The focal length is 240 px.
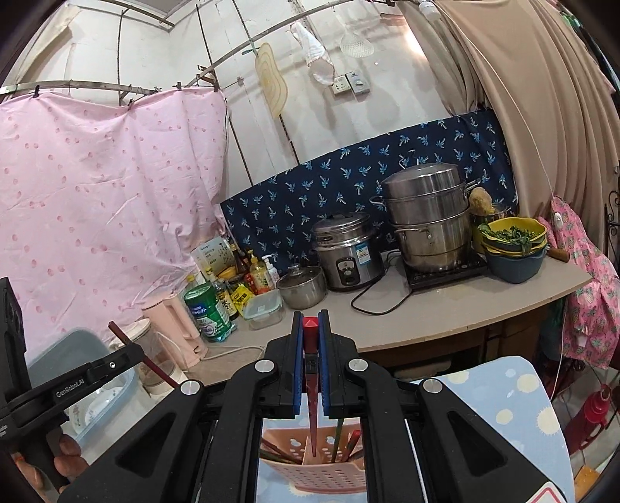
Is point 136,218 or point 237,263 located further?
point 237,263

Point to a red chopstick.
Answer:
[310, 348]

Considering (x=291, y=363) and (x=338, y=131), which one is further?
(x=338, y=131)

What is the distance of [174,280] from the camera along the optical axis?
2.881 ft

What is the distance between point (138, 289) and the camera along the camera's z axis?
695mm

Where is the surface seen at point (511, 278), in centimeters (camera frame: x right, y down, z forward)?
(59.7, 5.6, 53.1)

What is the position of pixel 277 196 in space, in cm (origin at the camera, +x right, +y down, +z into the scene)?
(-16.8, -30.7, 113.3)

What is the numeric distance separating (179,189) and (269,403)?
1.12 metres

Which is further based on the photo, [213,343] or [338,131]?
[338,131]

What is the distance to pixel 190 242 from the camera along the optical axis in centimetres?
104.9

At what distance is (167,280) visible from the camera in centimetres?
83.8

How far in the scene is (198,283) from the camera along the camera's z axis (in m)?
1.03

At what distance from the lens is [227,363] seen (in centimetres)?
64.7

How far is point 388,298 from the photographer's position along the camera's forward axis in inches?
29.93

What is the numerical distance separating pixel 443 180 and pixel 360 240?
1.176ft

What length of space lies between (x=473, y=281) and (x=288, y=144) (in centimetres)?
103.9

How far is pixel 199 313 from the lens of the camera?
79.7cm

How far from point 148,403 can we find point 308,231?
0.99 meters
